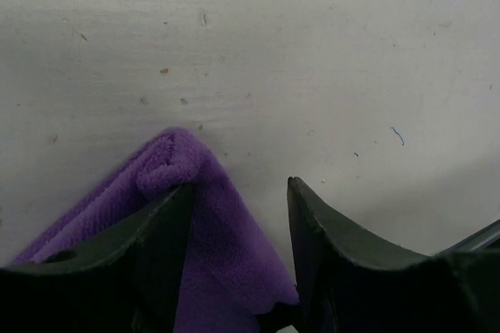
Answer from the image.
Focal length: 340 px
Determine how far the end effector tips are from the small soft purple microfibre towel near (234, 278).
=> 5.7 centimeters.
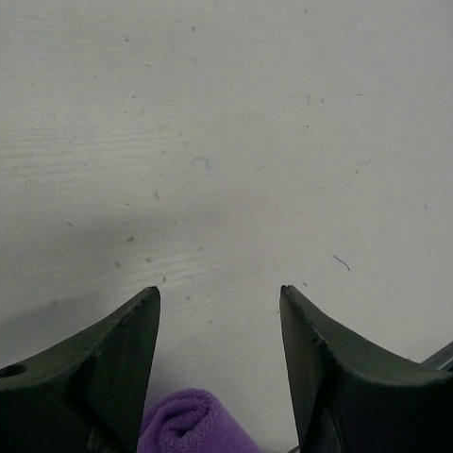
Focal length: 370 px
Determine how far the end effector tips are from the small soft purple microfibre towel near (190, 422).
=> 8.2 centimeters.
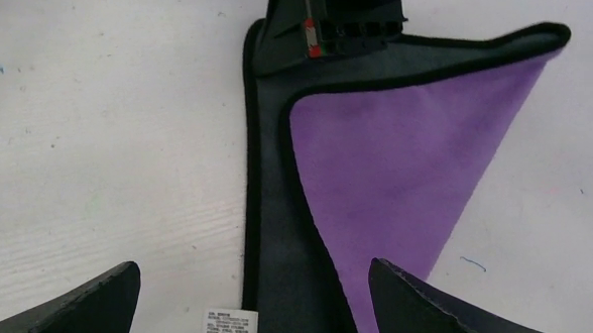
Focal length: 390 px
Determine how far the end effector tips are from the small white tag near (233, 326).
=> 12.2 centimeters.
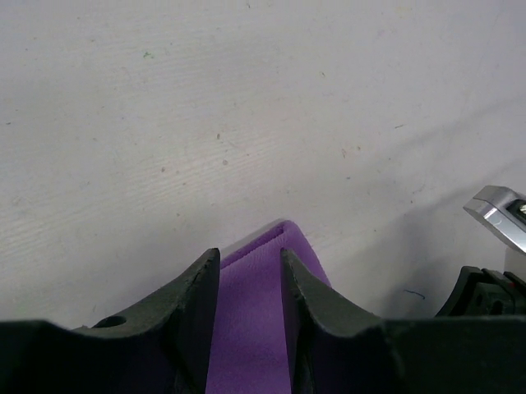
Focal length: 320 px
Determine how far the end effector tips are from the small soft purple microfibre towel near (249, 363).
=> 10.7 centimeters.
